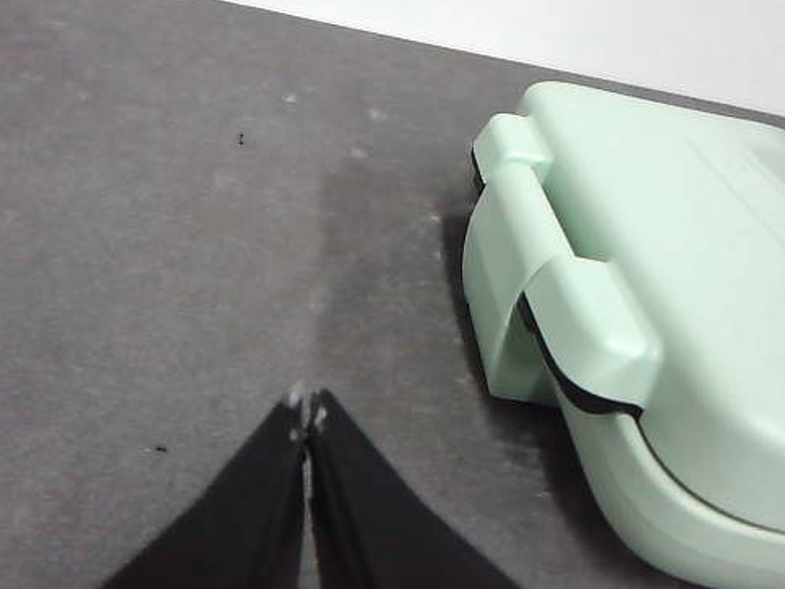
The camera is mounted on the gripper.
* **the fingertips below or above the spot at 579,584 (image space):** Above.
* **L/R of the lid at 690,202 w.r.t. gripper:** Right.
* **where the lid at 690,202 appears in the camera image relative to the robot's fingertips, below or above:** Above.
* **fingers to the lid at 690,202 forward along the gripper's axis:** 17.7 cm.
